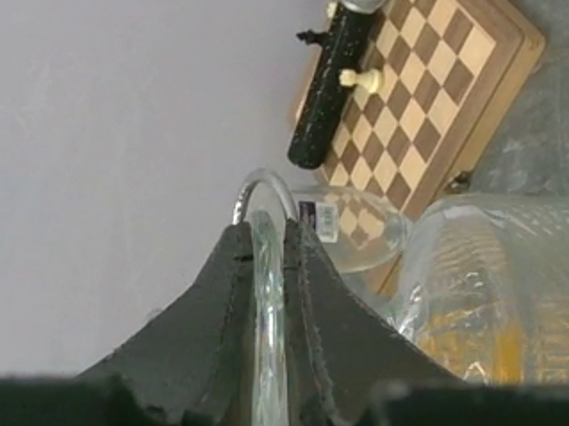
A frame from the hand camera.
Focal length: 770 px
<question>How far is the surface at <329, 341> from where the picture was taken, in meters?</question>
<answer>0.090 m</answer>
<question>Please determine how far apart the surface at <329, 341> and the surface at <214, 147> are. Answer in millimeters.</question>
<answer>831 mm</answer>
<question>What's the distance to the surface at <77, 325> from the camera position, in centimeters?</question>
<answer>85.2 cm</answer>
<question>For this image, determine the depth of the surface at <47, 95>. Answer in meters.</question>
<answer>0.825 m</answer>
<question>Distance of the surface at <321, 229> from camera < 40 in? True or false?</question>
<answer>True</answer>
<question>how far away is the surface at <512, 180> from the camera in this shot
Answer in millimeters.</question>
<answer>608 mm</answer>
